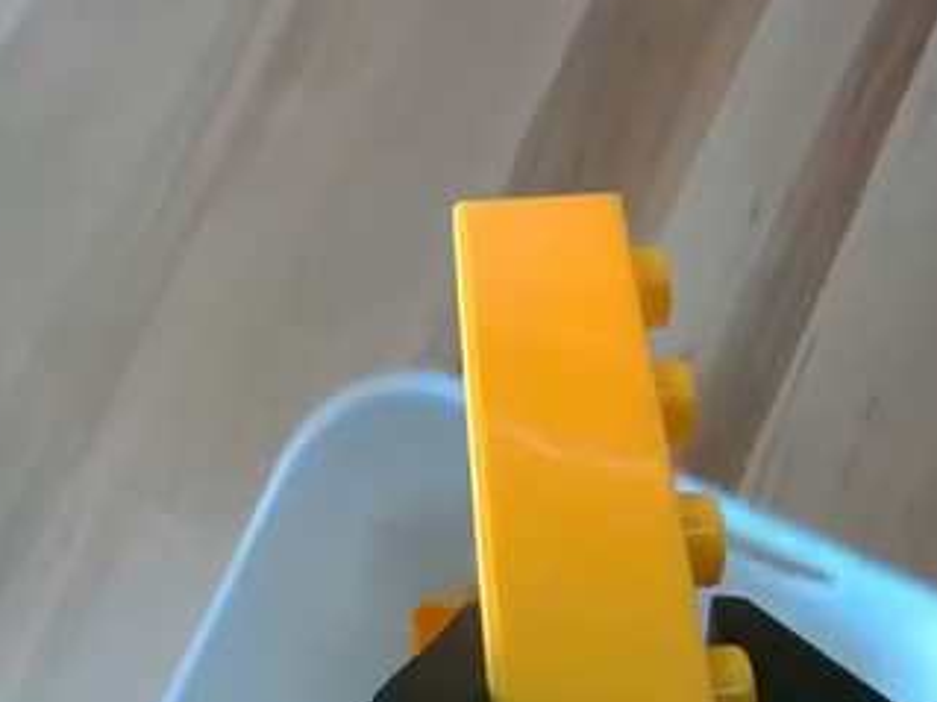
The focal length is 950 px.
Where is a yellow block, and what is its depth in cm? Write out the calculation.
Location: (588, 594)
Edge pixels: (476, 521), (678, 499)
Size in pixels = sqrt((678 - 476)**2 + (521 - 499)**2) = 203 px
Actual size ~ 1.9 cm
Distance = focal length * actual size / size in pixels = 950 * 1.9 / 203 = 8.9 cm
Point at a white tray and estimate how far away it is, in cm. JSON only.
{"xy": [359, 533], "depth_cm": 23.8}
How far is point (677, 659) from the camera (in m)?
0.083
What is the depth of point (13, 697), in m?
0.230
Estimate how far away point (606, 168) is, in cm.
25.2
